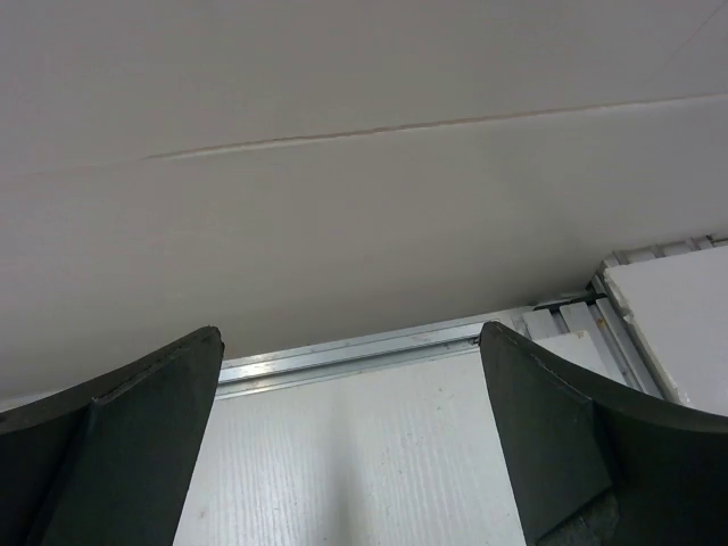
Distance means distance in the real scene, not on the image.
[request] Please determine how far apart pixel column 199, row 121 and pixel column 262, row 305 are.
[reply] 6.0 inches
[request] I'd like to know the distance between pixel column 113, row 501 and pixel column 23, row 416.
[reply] 0.9 inches
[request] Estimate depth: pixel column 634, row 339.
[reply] 12.1 inches
